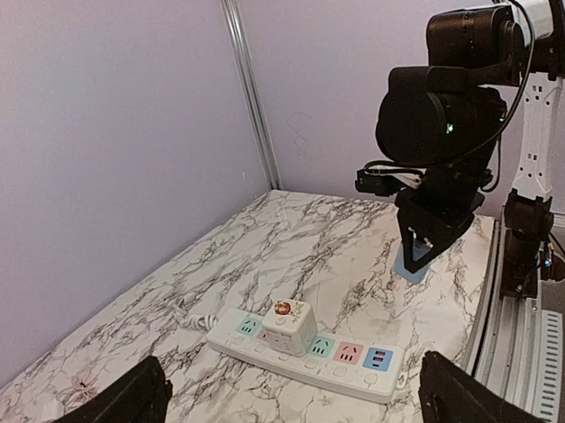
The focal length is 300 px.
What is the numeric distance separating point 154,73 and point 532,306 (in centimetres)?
93.9

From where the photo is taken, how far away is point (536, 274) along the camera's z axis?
0.401m

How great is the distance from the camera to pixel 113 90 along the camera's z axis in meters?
0.602

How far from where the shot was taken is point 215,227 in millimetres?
897

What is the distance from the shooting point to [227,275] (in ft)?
2.132

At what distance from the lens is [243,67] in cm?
88.6

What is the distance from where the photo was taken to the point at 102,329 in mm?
556

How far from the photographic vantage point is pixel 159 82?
69.3 cm

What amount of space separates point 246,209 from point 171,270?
319 mm

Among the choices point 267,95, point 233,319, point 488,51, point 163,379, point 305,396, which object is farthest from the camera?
point 267,95

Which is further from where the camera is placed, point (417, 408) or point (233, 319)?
point (233, 319)

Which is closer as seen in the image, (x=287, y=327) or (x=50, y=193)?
(x=287, y=327)

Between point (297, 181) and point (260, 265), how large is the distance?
42.5 cm

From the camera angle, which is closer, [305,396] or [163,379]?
[163,379]

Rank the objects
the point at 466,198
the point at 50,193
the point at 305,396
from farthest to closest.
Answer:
the point at 50,193, the point at 305,396, the point at 466,198

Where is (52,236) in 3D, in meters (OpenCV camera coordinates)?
(-0.498, 0.051, 0.530)

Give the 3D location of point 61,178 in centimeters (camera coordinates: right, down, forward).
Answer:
(-47.6, -7.3, 53.7)

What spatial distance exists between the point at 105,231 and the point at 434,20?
0.726m

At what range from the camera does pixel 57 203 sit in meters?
0.534

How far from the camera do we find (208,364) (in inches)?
17.34

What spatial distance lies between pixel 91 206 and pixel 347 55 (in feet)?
2.363

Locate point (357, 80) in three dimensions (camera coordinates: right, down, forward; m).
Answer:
(0.191, -0.339, 0.721)

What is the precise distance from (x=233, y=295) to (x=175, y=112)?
49.4cm
